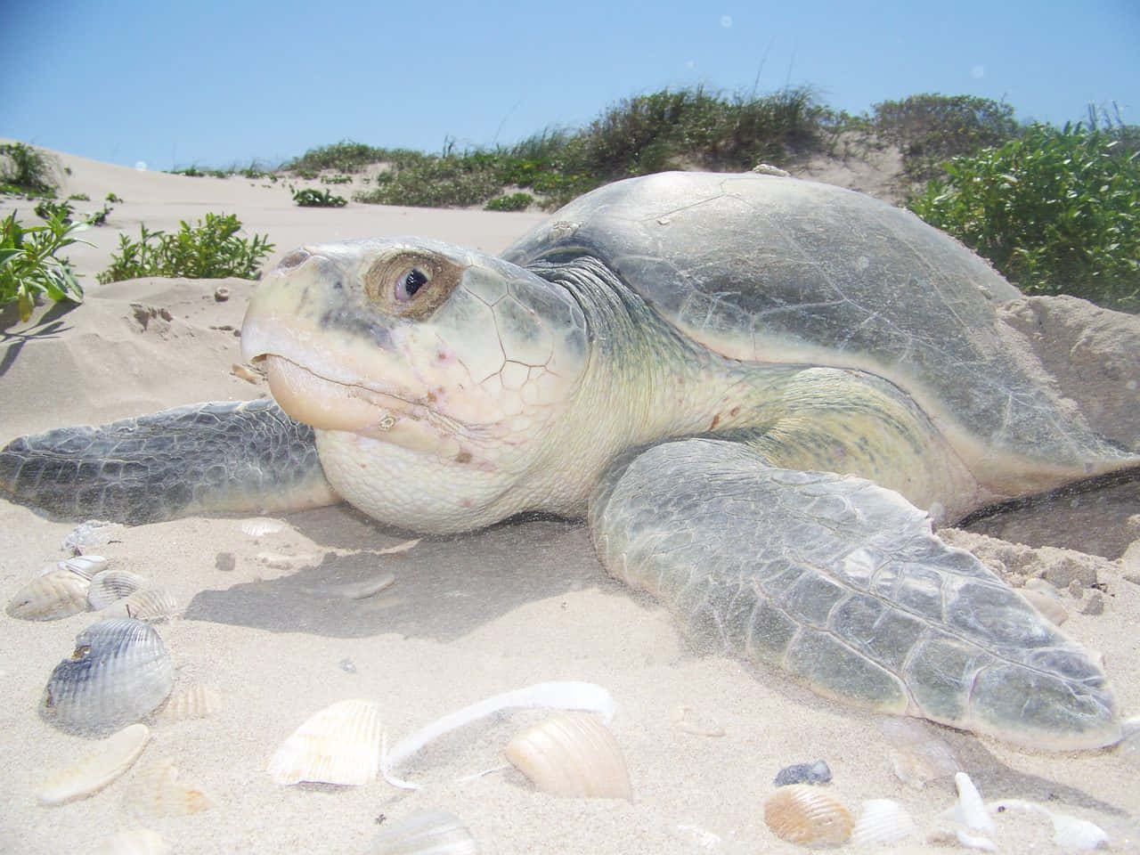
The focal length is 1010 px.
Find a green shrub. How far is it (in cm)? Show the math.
Position in the image: (190, 252)
Endpoints: (112, 259), (272, 245)
Size in pixels = √((272 - 112)² + (259 - 245)²) = 161 px
Real size ≈ 40.0 cm
Depth = focal length × real size / size in pixels = 1010 × 40.0 / 161 = 250.9 cm
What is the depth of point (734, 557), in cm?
88.9
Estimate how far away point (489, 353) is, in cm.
100.1
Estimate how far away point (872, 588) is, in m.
0.80
